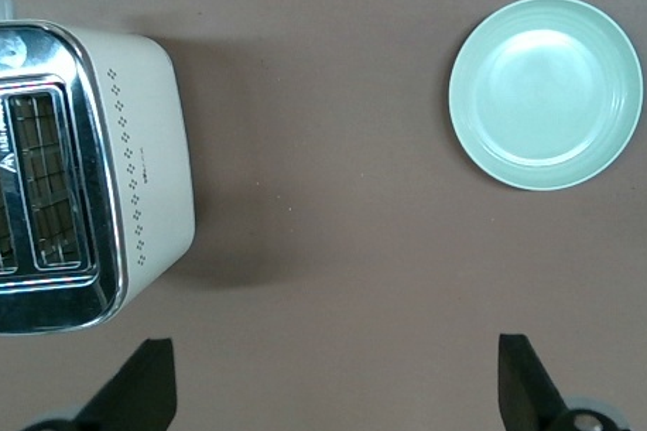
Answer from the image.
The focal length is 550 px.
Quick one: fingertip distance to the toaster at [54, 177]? 0.364 m
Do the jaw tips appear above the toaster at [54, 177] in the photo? no
